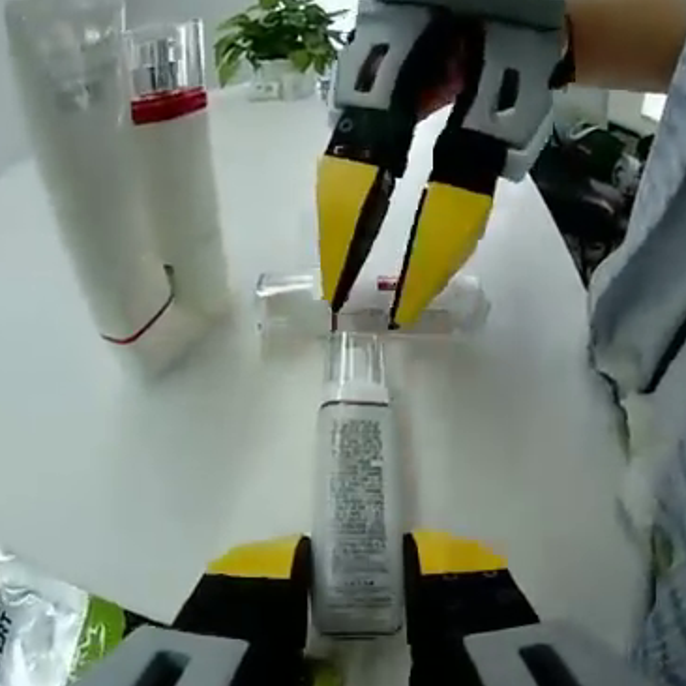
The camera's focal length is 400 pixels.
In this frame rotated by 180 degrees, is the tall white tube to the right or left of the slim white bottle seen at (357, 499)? Right
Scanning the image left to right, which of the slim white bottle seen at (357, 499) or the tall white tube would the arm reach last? The slim white bottle
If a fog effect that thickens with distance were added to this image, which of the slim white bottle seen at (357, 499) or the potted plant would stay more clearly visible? The slim white bottle
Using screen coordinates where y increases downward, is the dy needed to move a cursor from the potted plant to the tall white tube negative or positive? Positive
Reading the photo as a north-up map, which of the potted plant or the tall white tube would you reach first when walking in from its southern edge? The tall white tube
